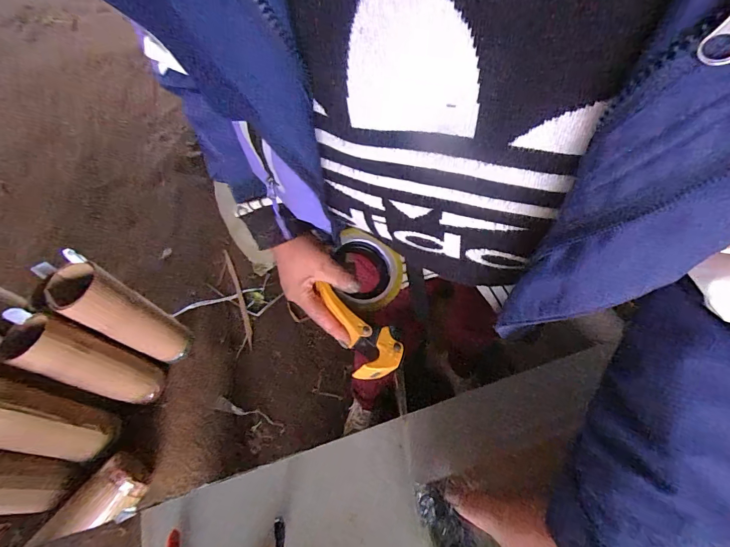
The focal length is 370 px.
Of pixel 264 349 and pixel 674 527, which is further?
pixel 264 349

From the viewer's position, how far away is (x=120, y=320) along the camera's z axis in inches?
39.48

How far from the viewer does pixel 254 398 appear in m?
1.162

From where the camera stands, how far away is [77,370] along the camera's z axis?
923 mm

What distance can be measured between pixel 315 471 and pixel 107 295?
79.3 cm

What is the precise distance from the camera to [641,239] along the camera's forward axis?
14.0 cm

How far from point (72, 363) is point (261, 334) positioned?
0.532 metres

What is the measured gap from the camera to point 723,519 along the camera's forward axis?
0.730 ft

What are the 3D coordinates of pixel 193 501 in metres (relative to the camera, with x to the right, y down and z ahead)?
(-0.194, 0.259, 0.425)

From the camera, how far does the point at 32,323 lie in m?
0.911

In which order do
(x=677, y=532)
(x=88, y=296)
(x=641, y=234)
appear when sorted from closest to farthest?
(x=641, y=234) → (x=677, y=532) → (x=88, y=296)

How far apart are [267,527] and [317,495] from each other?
0.060 metres

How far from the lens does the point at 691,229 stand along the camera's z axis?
0.131m

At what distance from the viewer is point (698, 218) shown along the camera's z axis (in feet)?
0.421

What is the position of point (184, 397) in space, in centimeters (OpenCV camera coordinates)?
(-54.5, 37.5, 113.1)

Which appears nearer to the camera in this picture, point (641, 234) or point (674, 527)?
point (641, 234)

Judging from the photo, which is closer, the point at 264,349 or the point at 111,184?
the point at 264,349

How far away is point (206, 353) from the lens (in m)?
1.241

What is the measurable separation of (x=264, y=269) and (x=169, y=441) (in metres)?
0.658

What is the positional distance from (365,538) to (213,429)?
84.4 centimetres

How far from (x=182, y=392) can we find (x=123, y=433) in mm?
172

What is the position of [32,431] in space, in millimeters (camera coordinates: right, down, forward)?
(-804, 381, 904)

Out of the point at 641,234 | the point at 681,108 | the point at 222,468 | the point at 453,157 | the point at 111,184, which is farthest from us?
the point at 111,184
